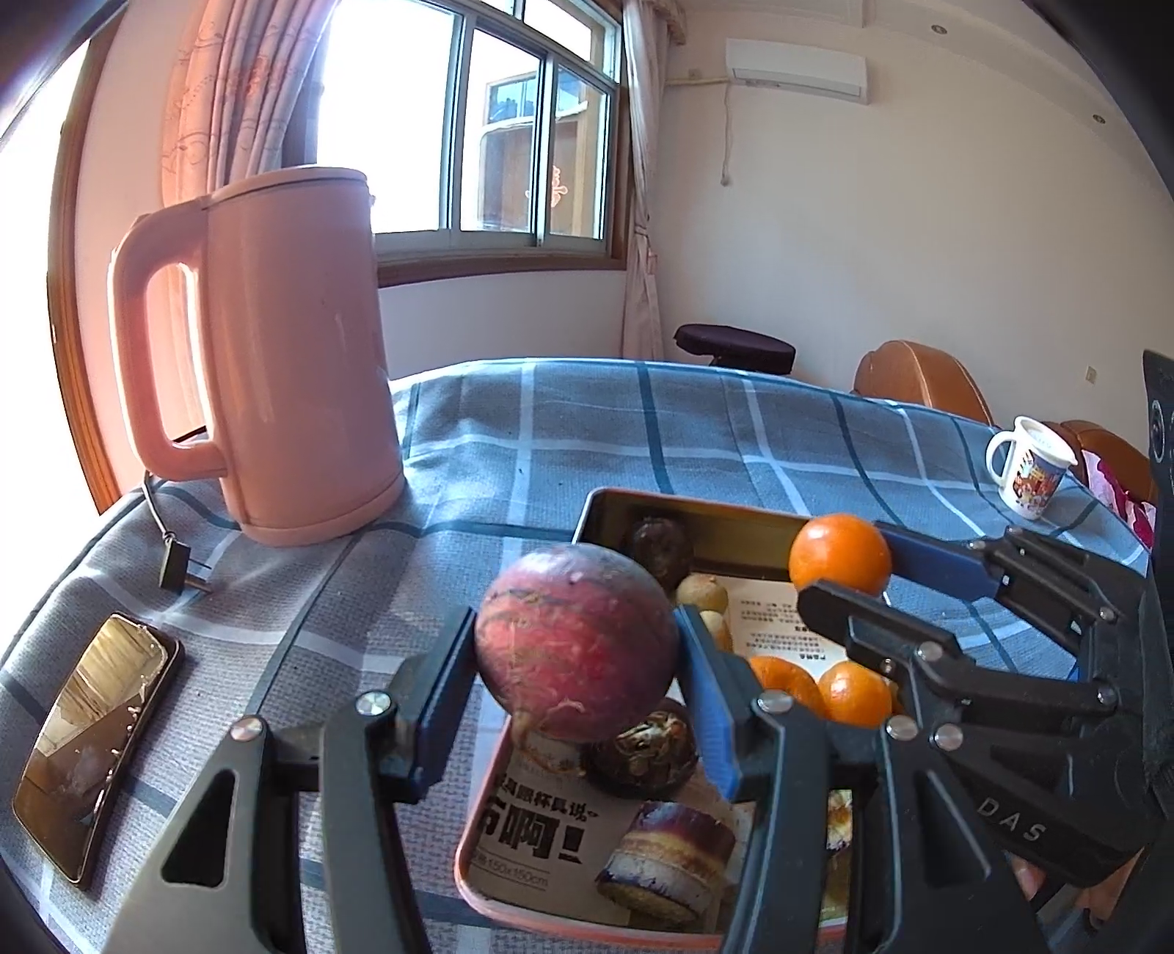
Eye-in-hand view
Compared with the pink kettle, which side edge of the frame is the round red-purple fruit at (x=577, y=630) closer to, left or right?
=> Right.
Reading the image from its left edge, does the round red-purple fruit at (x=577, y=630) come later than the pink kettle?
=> Yes.
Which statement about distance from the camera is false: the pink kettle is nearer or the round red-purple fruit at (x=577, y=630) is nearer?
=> The pink kettle is nearer.
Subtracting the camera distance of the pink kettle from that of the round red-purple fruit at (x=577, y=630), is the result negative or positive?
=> Negative.
